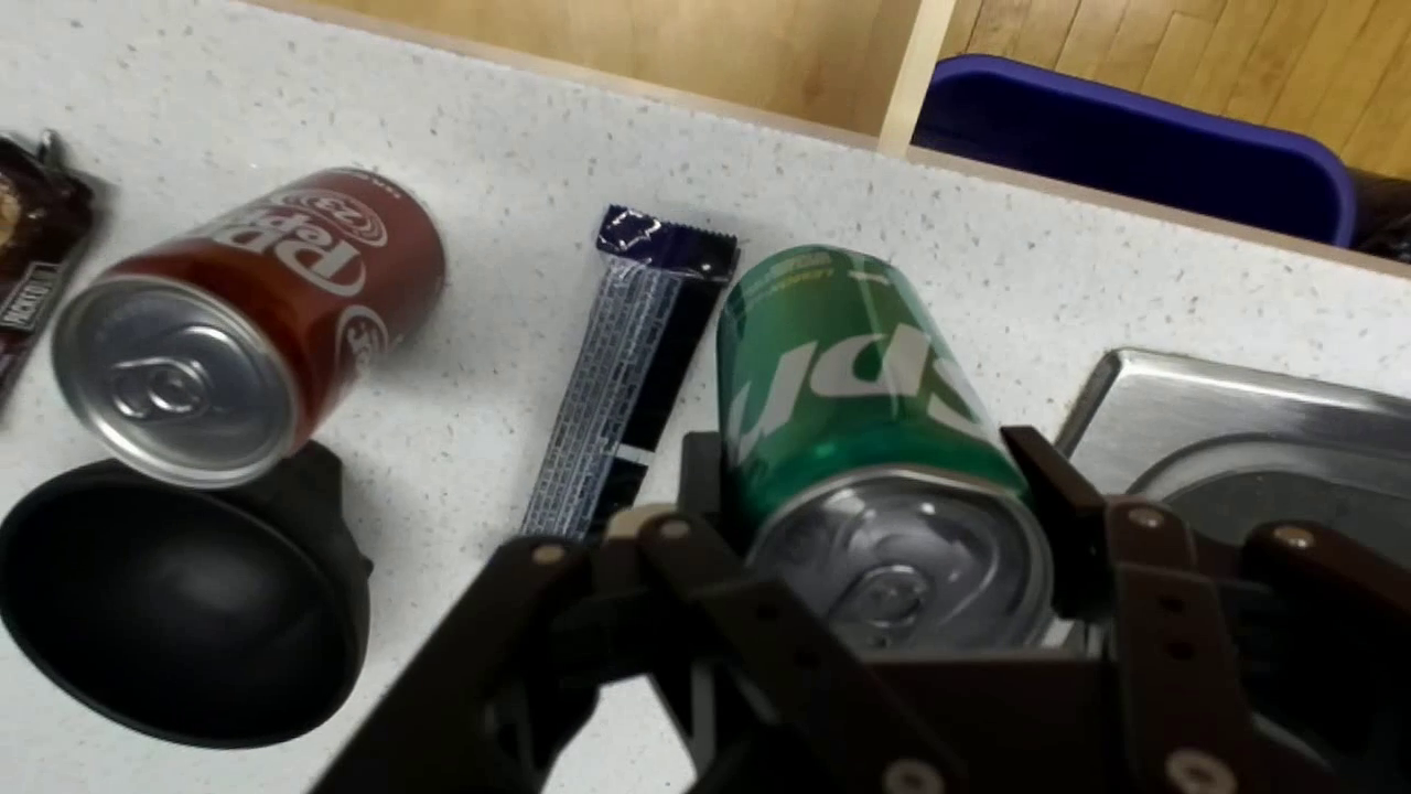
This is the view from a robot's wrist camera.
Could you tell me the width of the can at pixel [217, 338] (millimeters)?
52 mm.
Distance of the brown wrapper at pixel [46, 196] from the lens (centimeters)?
25.9 cm.
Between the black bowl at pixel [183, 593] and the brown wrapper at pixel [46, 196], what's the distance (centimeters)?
14.8 cm.
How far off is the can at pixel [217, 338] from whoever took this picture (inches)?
7.2 in.
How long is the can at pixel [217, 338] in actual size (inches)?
4.4 in.
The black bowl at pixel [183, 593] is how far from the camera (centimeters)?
30.8 cm.
